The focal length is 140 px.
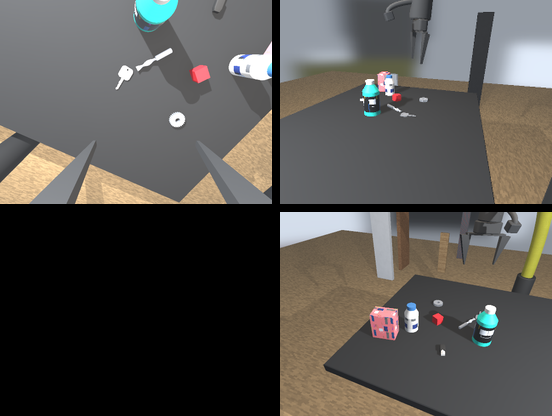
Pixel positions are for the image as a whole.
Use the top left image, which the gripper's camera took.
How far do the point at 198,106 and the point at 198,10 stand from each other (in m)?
0.214

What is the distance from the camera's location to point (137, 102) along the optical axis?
33.5 cm

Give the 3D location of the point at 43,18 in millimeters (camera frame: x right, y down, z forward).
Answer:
(-180, -162, 267)

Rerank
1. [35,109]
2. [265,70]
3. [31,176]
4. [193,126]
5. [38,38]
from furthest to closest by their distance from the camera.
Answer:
[31,176], [193,126], [35,109], [38,38], [265,70]

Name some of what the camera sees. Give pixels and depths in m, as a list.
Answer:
- cube (199,73): 0.293 m
- plug (218,6): 0.267 m
- bottle (153,13): 0.188 m
- key (124,75): 0.308 m
- gear (178,122): 0.351 m

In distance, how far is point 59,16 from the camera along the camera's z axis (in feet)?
0.876

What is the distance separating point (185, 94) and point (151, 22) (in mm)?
195

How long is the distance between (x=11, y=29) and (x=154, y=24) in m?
0.281

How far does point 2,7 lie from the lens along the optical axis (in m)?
0.257

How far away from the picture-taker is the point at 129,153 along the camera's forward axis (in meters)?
0.383

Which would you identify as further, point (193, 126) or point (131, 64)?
point (193, 126)

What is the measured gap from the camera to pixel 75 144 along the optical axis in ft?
1.191

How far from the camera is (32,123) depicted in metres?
0.336

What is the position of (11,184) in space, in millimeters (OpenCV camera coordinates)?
(-1395, 931, 1536)

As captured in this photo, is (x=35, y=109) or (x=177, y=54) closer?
(x=177, y=54)

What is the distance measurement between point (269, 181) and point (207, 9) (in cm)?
250.3

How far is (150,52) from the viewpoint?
0.299 meters

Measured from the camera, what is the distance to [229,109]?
14.05 inches
